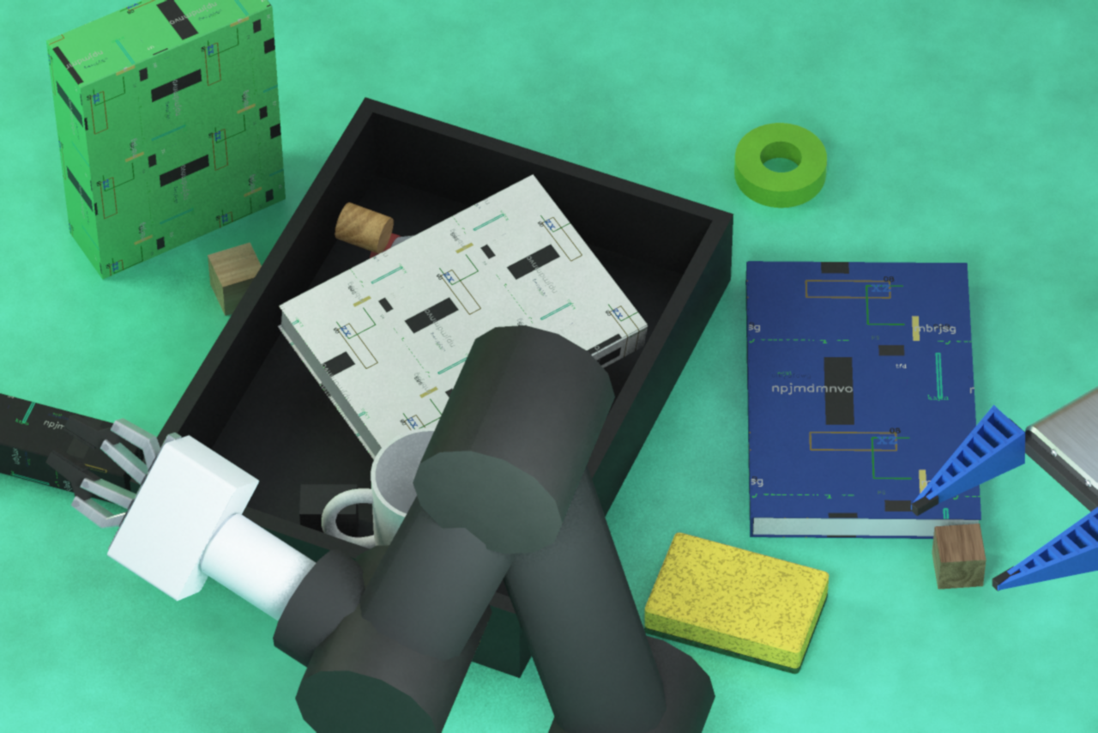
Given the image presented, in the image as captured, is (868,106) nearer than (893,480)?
No

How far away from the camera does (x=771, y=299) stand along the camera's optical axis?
3.543m

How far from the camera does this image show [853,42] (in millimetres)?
3741

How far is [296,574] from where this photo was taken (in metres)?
3.088

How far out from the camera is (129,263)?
3.592 metres

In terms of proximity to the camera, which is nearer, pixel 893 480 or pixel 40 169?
pixel 893 480

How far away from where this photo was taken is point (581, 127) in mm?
3685

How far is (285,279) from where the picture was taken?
3.521 meters

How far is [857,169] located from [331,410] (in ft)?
1.518

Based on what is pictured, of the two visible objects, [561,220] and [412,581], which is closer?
[412,581]

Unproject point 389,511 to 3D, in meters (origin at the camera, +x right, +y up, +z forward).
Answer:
(-0.112, -0.101, 3.329)

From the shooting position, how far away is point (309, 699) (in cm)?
306.5

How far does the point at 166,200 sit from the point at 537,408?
69.5cm

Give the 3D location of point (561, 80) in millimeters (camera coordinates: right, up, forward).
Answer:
(10, 223, 3717)

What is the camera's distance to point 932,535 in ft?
11.257

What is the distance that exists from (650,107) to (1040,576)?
857mm

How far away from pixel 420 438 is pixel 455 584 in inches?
14.91
